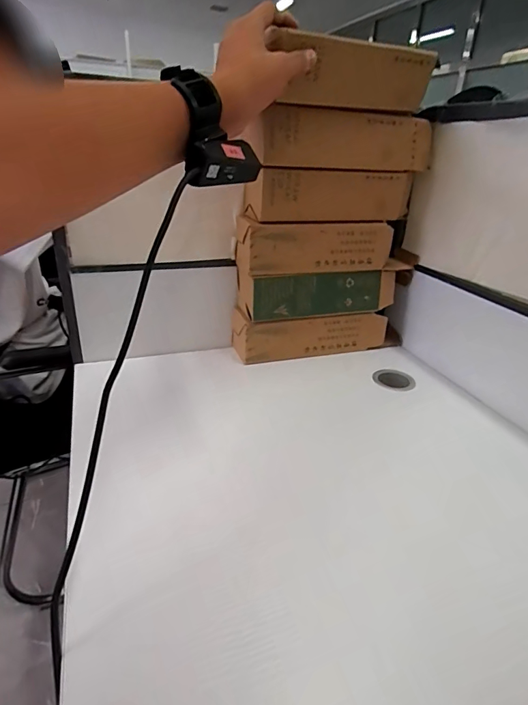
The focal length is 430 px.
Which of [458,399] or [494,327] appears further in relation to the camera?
[494,327]

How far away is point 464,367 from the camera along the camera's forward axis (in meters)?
0.702

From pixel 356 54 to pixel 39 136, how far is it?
1.209 ft

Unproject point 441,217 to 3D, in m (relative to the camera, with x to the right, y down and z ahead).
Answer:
(0.255, -0.194, 0.612)

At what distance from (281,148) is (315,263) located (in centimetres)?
15.7

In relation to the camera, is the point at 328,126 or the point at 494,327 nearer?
the point at 328,126

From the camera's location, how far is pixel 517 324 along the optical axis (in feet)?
2.121

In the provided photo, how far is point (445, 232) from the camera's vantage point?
610 mm

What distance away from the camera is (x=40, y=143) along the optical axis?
25.3 centimetres

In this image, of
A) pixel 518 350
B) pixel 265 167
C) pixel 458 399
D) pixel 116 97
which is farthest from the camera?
pixel 518 350

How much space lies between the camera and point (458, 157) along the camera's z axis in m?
0.555

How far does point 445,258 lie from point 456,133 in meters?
0.161

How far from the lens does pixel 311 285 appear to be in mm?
597

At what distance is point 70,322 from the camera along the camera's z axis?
0.592 metres

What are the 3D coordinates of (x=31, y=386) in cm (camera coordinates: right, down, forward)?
(-50.7, 7.5, 92.8)

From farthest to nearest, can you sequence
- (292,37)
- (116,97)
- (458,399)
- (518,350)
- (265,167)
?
1. (518,350)
2. (458,399)
3. (265,167)
4. (292,37)
5. (116,97)

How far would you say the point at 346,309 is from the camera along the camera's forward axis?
638mm

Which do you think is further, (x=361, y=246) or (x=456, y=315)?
(x=456, y=315)

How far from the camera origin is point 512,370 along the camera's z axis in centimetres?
66.6

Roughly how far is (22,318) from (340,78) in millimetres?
771

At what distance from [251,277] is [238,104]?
228 mm

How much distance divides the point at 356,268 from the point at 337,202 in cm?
10.0

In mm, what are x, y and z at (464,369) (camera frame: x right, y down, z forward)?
(331, 29, 704)
